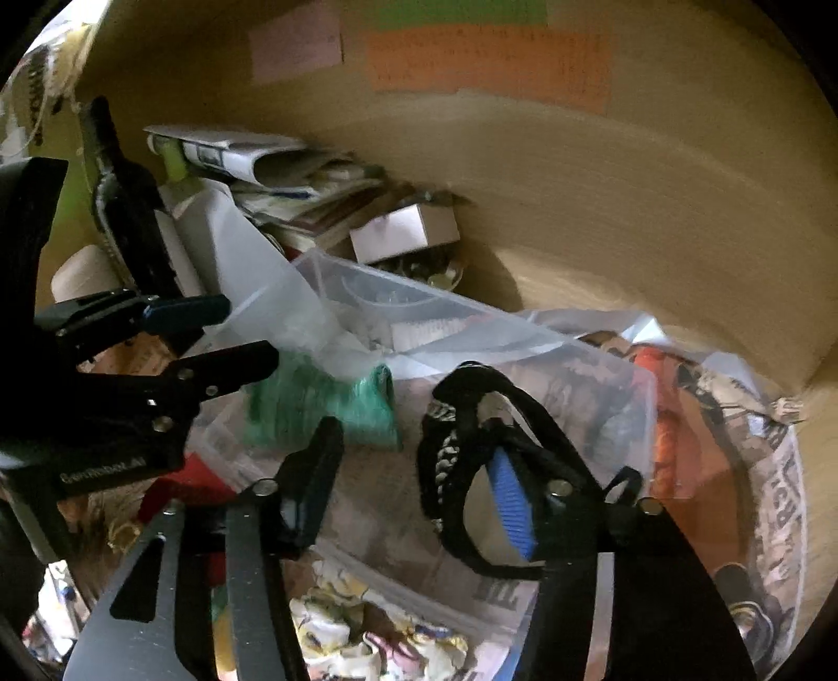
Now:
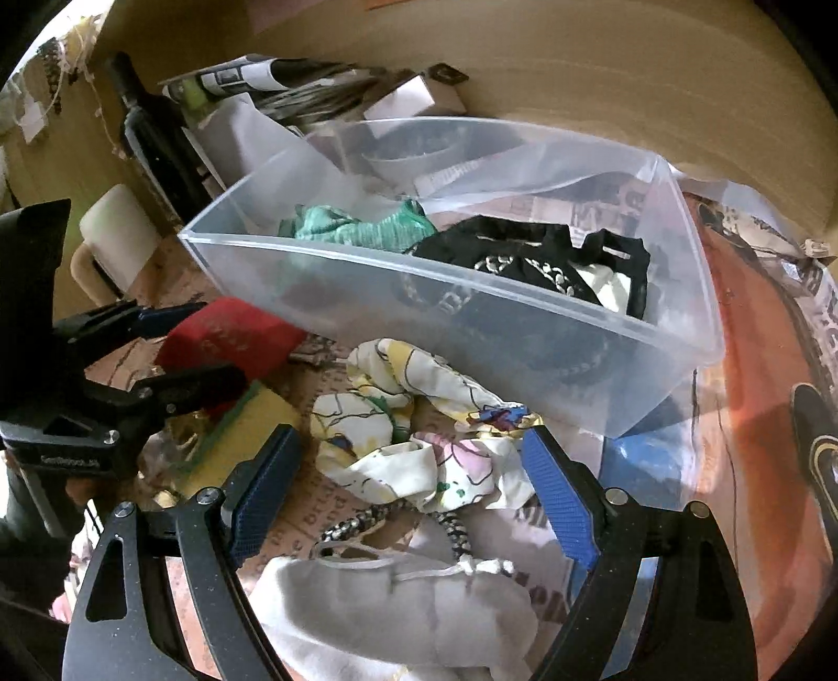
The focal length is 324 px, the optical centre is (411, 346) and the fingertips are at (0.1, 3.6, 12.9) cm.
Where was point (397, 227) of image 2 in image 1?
[362, 406]
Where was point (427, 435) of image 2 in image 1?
[376, 638]
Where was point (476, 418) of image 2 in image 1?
[412, 631]
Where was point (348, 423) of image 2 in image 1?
[314, 624]
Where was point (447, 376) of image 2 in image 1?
[392, 609]
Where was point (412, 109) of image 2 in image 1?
[403, 244]
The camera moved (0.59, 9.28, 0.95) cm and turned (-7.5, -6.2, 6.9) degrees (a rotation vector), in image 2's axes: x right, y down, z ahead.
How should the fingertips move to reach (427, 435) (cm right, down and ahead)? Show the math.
Match in image 1: (376, 638)
Lens distortion: too large to triangulate
Depth ≈ 11.6 cm
Right of the camera = (x - centre x) * depth / focal length = (427 - 411) * 11.6 / 324 = 0.6 cm
Down from the camera = (y - centre y) * depth / focal length = (435 - 346) * 11.6 / 324 = 3.2 cm
From the fingertips = (right, down, depth) - fingertips = (0.6, 3.2, 11.6) - (0.1, 3.6, 12.9) = (0.5, -0.4, -1.3) cm
Between the fingers? yes
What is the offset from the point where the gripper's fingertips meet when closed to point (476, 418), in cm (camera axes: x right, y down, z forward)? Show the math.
Match in image 1: (412, 631)
Lens distortion: too large to triangulate
Depth ≈ 11.6 cm
Right of the camera = (x - centre x) * depth / focal length = (476 - 411) * 11.6 / 324 = 2.3 cm
Down from the camera = (y - centre y) * depth / focal length = (418 - 346) * 11.6 / 324 = 2.6 cm
From the fingertips = (right, down, depth) - fingertips = (2.3, 2.6, 11.6) - (0.1, 3.6, 12.9) = (2.2, -1.0, -1.3) cm
Between the fingers? maybe
